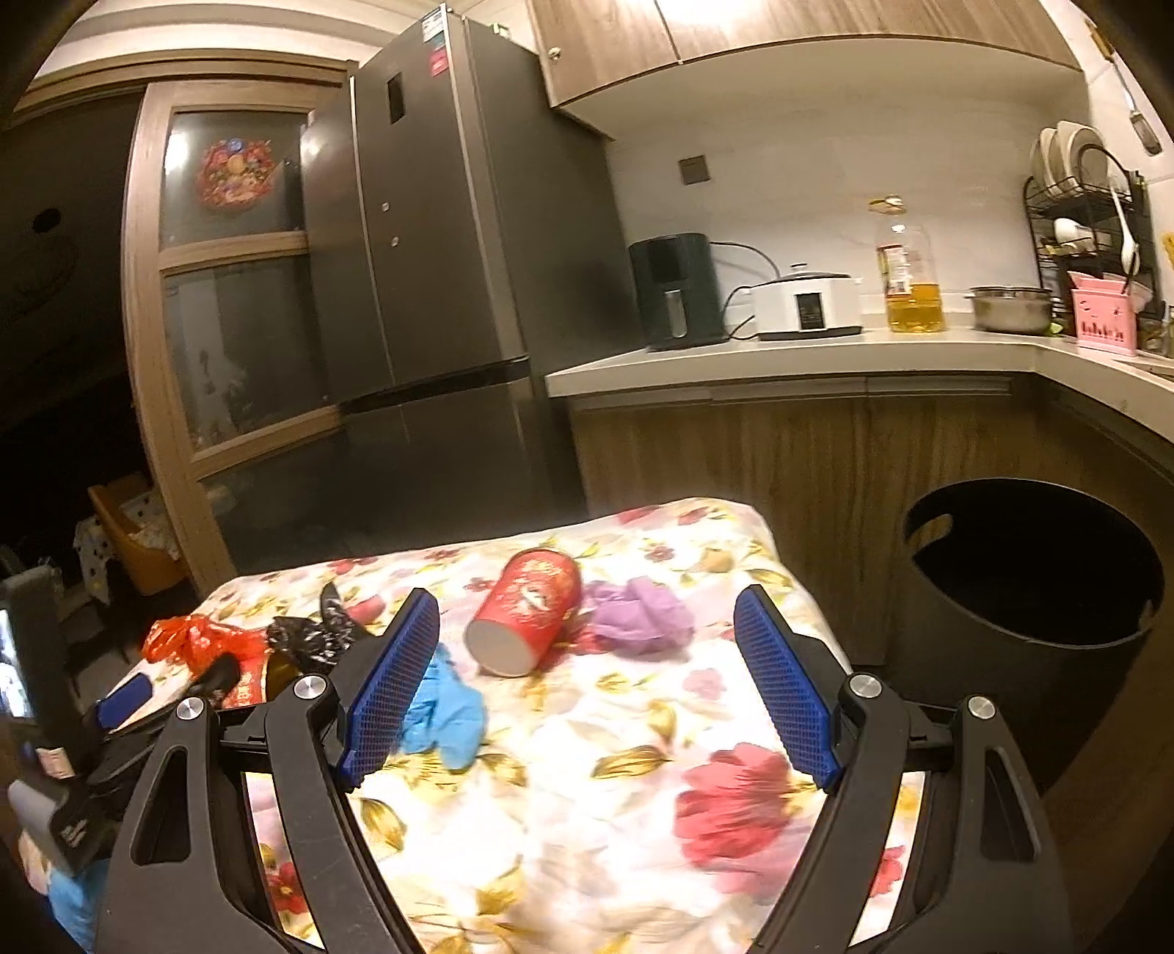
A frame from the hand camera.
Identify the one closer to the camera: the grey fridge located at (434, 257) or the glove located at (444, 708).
The glove.
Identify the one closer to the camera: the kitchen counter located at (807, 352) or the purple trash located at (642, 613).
The purple trash.
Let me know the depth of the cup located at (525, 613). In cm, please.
29.0 cm.
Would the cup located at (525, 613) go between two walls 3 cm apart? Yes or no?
No.
